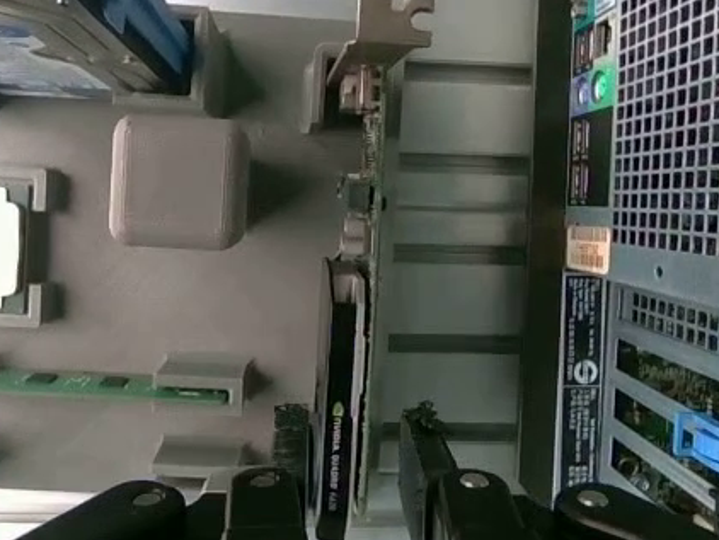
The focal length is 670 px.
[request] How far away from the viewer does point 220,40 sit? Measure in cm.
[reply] 26.3 centimeters
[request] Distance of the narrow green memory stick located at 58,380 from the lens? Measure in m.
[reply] 0.270 meters
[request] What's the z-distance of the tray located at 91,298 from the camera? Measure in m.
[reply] 0.282 meters
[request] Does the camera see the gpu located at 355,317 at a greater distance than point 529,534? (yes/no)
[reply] yes
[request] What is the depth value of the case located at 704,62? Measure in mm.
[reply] 189 millimeters
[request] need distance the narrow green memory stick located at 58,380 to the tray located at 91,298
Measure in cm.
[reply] 3.6 centimeters
